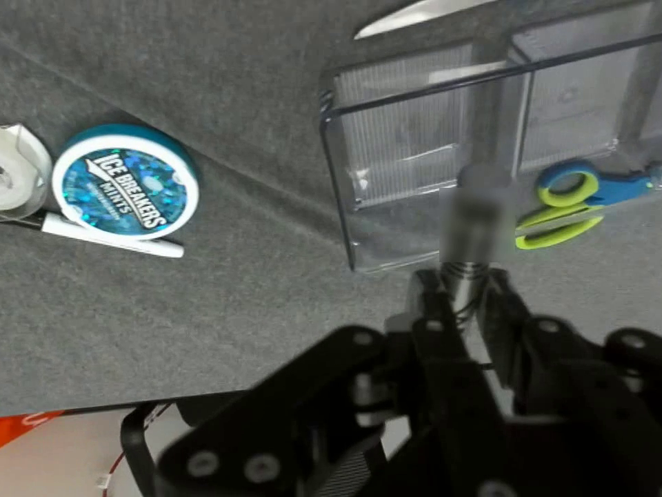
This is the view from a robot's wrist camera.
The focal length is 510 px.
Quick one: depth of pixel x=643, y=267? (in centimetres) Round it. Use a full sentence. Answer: Looking through the camera, pixel x=643, y=267 is about 49 cm away.
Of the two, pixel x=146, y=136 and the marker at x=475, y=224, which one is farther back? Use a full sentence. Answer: Comparing pixel x=146, y=136 with the marker at x=475, y=224, the object at greater depth is pixel x=146, y=136.
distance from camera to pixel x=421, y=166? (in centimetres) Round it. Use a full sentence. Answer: The scene depth at pixel x=421, y=166 is 34 cm.
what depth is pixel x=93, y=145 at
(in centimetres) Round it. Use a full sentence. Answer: Pixel x=93, y=145 lies at roughly 28 cm from the camera.
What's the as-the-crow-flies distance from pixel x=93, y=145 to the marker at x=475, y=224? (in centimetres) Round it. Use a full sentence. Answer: The Euclidean distance from pixel x=93, y=145 to the marker at x=475, y=224 measures 22 cm.
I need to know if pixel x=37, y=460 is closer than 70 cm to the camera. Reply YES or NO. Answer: NO
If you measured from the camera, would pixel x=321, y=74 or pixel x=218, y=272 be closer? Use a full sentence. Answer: Between pixel x=218, y=272 and pixel x=321, y=74, the nearer to the camera turns out to be pixel x=321, y=74.
